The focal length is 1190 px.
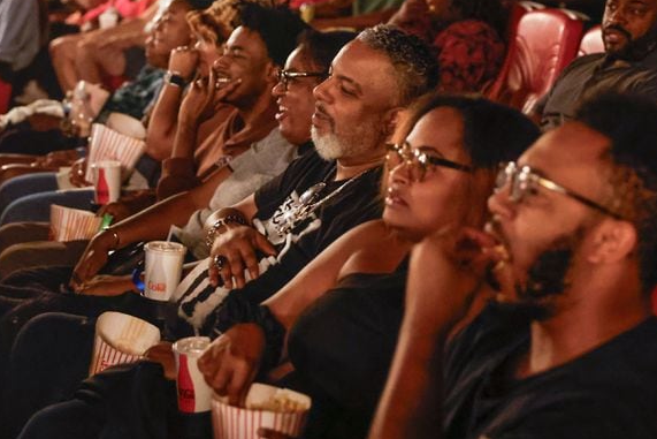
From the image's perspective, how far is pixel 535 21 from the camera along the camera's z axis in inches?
158

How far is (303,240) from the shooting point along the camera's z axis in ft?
7.48

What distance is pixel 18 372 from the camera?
248 cm

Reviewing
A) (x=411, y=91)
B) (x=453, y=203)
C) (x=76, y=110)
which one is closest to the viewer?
(x=453, y=203)

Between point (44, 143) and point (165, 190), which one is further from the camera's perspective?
point (44, 143)

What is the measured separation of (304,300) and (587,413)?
808 millimetres

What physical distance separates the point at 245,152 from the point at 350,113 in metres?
0.65

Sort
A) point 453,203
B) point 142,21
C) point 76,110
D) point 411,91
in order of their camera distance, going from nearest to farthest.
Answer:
1. point 453,203
2. point 411,91
3. point 76,110
4. point 142,21

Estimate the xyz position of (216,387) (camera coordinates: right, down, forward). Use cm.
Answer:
(-17, 26, 183)

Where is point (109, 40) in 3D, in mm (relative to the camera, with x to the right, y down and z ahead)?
(-1090, -889, 5967)

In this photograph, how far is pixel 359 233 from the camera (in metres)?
2.01

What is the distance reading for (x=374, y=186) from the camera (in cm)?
226

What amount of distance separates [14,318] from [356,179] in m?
0.95

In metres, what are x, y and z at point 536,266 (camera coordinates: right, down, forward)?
(0.24, 0.05, 1.38)

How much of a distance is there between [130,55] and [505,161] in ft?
14.0

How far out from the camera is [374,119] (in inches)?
94.9

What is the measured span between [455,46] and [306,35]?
129 cm

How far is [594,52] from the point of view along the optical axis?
3.69 m

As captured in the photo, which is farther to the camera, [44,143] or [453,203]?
[44,143]

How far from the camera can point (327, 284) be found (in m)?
2.00

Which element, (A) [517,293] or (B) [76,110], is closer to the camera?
(A) [517,293]

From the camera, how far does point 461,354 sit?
5.18 feet

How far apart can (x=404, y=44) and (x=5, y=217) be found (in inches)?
63.7
